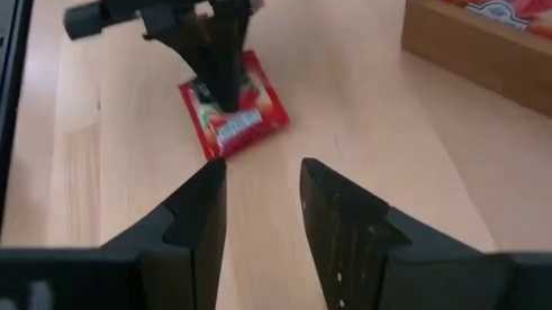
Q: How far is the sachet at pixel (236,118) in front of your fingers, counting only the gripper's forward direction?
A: about 0.144 m
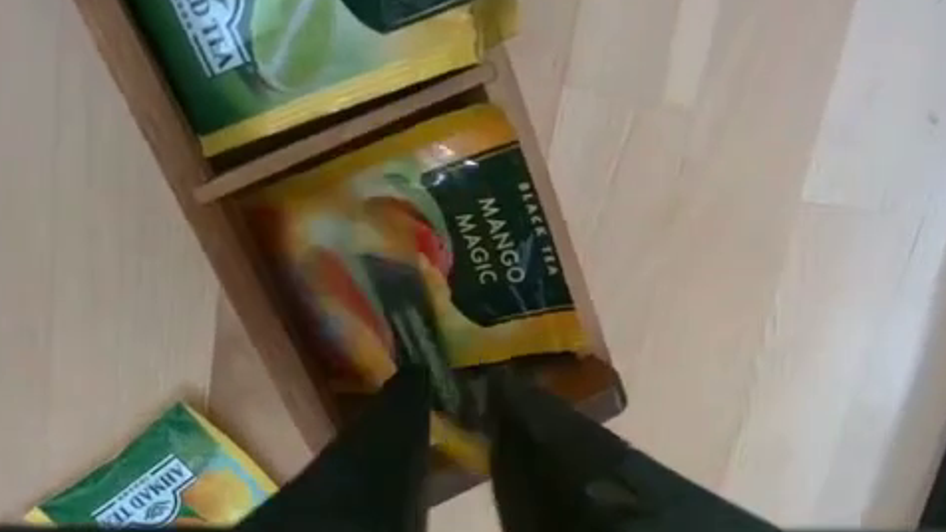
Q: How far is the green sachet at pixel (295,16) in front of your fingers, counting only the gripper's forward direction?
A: about 0.046 m
